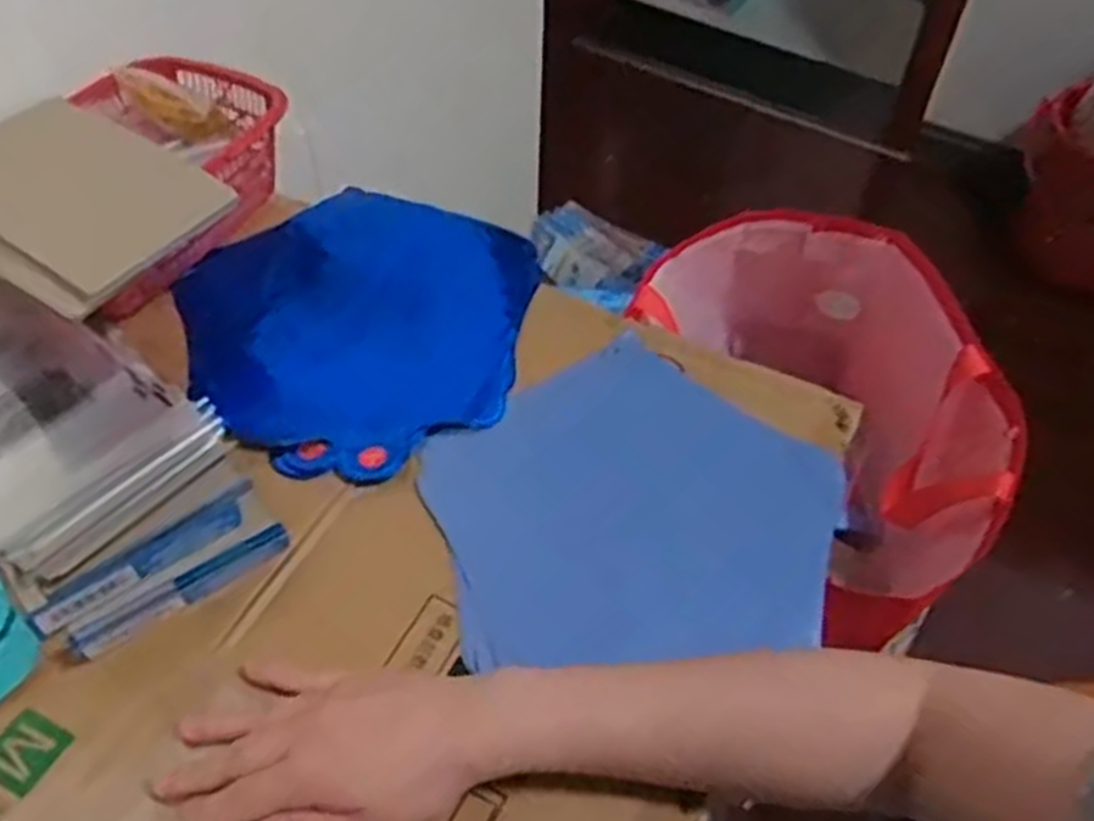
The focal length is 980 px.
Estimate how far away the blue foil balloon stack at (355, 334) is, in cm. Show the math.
Edge pixels: (172, 288), (538, 288)
Real size ~ 24.5 cm
Size in the image = 538 - 172 = 366 px
Distance from the camera = focal length * real size / size in the image = 980 * 24.5 / 366 = 65.6 cm
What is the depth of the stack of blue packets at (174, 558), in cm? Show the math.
Edge pixels: (46, 637), (260, 500)
Real size ~ 13.1 cm
Size in the image = sqrt((260 - 46)**2 + (637 - 500)**2) = 254 px
Distance from the camera = focal length * real size / size in the image = 980 * 13.1 / 254 = 50.5 cm
